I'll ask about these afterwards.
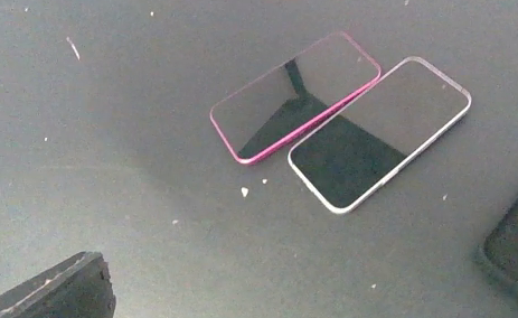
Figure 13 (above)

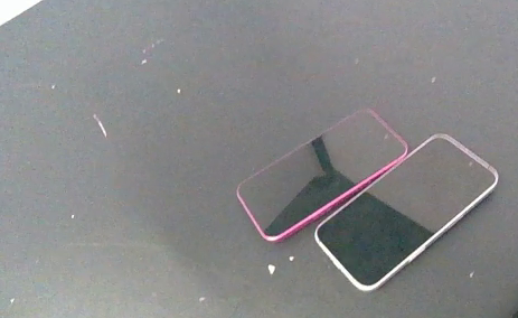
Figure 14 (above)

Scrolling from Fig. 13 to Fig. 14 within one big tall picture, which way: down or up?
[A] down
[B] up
B
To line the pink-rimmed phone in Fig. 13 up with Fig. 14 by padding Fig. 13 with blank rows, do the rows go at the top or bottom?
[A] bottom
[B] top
B
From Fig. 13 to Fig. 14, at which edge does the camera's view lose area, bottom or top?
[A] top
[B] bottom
B
